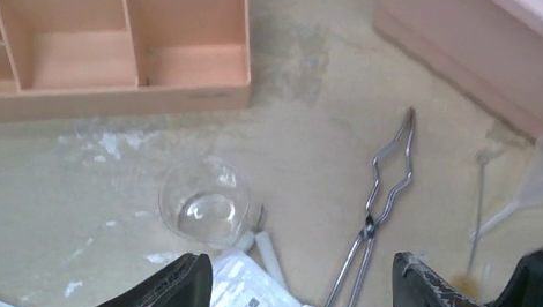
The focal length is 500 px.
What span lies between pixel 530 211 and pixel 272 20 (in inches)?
11.15

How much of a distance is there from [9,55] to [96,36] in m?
0.067

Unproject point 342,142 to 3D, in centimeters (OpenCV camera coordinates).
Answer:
(6.1, -0.9, 41.5)

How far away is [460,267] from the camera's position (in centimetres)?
38.3

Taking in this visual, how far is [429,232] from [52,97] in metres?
0.303

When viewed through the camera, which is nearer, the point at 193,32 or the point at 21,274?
the point at 21,274

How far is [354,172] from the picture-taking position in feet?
1.334

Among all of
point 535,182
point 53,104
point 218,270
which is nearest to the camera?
point 218,270

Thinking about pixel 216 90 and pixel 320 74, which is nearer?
pixel 216 90

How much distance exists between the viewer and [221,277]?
0.356 m

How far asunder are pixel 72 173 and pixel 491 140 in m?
0.349

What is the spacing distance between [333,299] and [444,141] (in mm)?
169

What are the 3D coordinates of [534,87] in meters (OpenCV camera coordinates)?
(0.199, -0.051, 0.358)

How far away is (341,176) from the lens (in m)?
0.405

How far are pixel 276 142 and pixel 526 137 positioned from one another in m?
0.226

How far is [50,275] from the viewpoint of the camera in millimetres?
365

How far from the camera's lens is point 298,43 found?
44.7 centimetres

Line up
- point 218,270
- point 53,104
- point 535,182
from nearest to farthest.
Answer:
point 218,270 < point 53,104 < point 535,182

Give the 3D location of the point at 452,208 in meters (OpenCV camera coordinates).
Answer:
(0.152, 0.046, 0.400)

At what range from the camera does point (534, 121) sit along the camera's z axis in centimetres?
39.5

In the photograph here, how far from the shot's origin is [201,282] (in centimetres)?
13.6

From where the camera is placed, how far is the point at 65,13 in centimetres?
38.1
